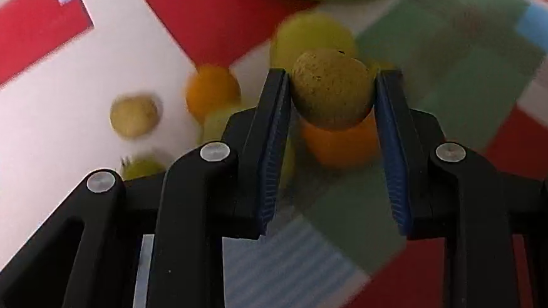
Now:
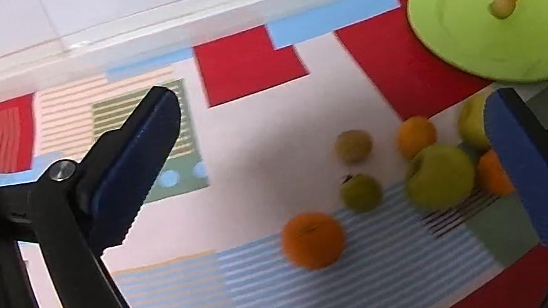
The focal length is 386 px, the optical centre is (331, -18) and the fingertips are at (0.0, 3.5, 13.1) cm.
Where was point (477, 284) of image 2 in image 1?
[335, 303]
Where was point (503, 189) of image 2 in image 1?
[340, 164]
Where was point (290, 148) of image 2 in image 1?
[75, 127]
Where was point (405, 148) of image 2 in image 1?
[194, 108]
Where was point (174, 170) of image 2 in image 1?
out of view
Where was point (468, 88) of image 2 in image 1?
[290, 16]
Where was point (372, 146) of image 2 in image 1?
[161, 111]
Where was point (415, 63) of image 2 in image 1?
out of view
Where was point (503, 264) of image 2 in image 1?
[366, 272]
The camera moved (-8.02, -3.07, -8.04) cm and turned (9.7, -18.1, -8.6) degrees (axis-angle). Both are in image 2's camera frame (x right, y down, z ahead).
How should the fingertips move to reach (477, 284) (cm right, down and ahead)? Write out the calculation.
Same point in image 1: (335, 303)
Lens distortion: too large to triangulate
Depth: about 18.3 cm
Right of the camera: about 9.7 cm
Down from the camera: about 20.0 cm
From the fingertips = (right, down, depth) - fingertips = (9.7, 20.0, 18.3) - (0.0, 3.5, 13.1) = (9.7, 16.5, 5.2) cm
Would closing now pinch that exact spot? no
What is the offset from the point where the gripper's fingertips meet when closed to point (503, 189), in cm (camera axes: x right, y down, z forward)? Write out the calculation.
Same point in image 1: (340, 164)
Lens distortion: too large to triangulate
Depth: about 22.7 cm
Right of the camera: about 12.2 cm
Down from the camera: about 14.8 cm
From the fingertips = (right, down, depth) - fingertips = (12.2, 14.8, 22.7) - (0.0, 3.5, 13.1) = (12.2, 11.3, 9.6) cm
Would closing now pinch that exact spot? no
